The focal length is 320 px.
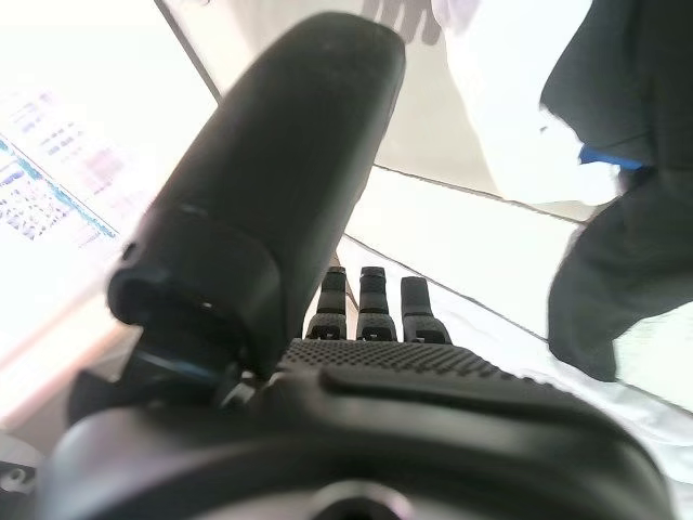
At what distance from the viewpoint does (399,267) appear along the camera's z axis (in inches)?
33.84

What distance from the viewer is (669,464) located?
498 millimetres

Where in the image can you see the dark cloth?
(617, 217)

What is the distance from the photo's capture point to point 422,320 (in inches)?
4.95
